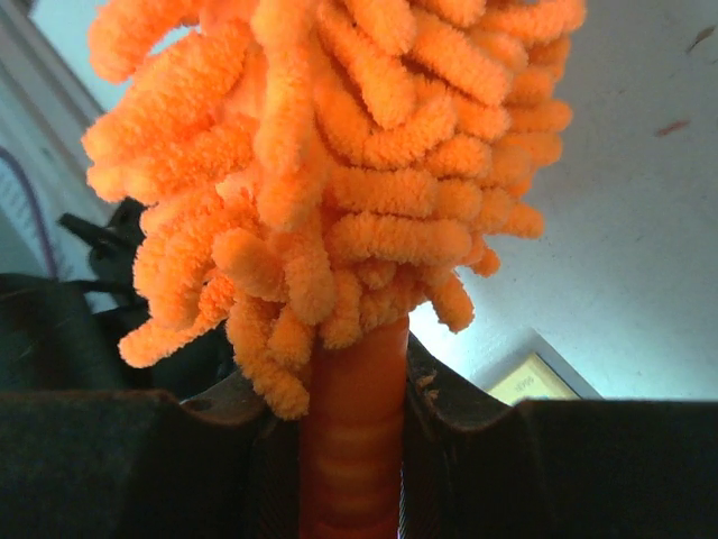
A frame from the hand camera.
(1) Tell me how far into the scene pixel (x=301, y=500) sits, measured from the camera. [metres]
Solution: Pixel (x=301, y=500) lies at roughly 0.098 m from the camera.
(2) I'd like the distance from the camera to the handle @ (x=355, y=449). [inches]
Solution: The estimated depth of the handle @ (x=355, y=449) from the camera is 3.6 in.
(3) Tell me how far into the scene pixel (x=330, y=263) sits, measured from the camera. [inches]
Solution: The distance from the camera to pixel (x=330, y=263) is 3.1 in.
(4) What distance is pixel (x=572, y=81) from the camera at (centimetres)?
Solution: Pixel (x=572, y=81) has a depth from the camera of 18.8 cm.
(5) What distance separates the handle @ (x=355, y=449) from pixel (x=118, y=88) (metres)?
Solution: Taking depth into account, the handle @ (x=355, y=449) and pixel (x=118, y=88) are 0.297 m apart.
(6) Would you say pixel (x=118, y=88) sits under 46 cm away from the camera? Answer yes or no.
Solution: Yes
